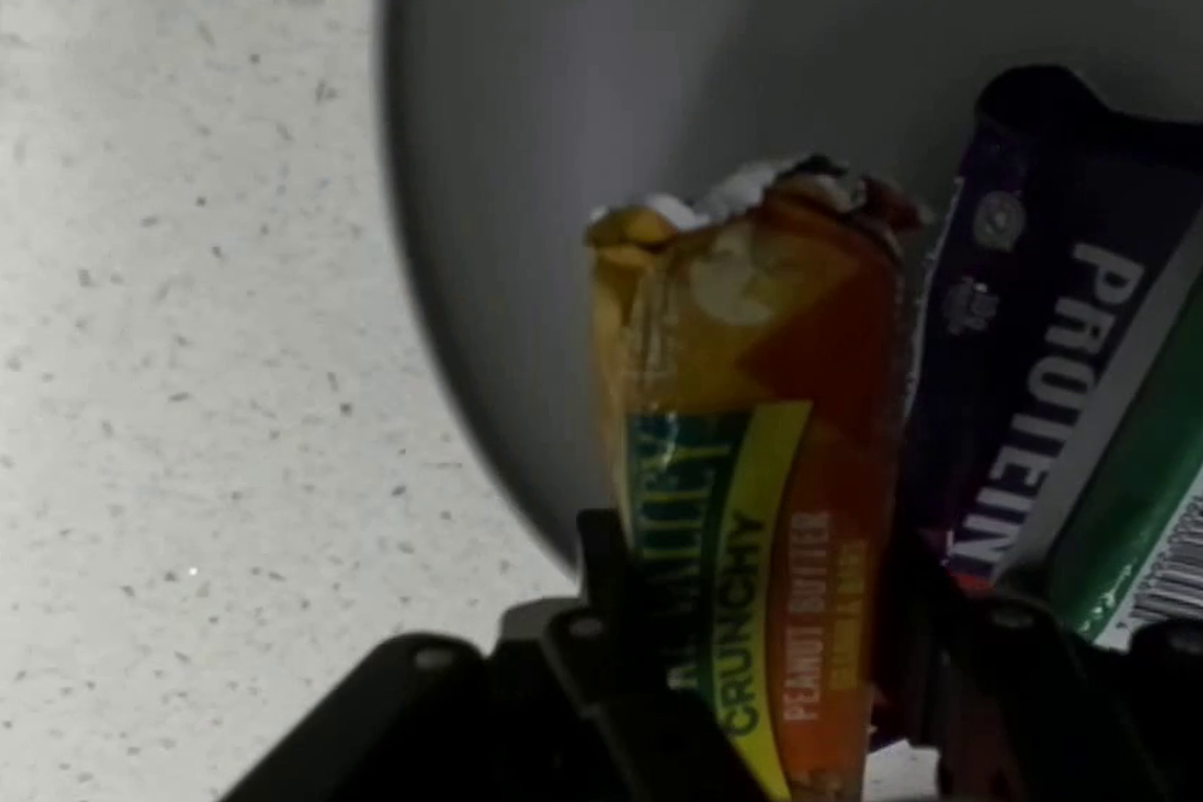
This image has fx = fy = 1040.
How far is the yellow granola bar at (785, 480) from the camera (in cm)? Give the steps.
Real span ≈ 3.9 cm
Endpoints: (610, 468), (893, 488)
Span in pixels = sqrt((893 - 610)^2 + (488 - 468)^2) = 284 px
Depth = focal length * real span / span in pixels = 1040 * 3.9 / 284 = 14.3 cm
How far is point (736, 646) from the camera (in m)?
0.145
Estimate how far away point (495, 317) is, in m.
0.184
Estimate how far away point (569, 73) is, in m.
0.174
